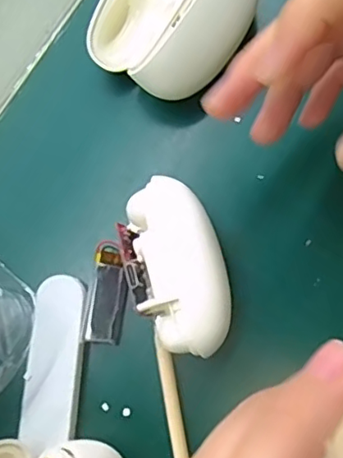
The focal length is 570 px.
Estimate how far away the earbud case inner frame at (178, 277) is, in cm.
21.3
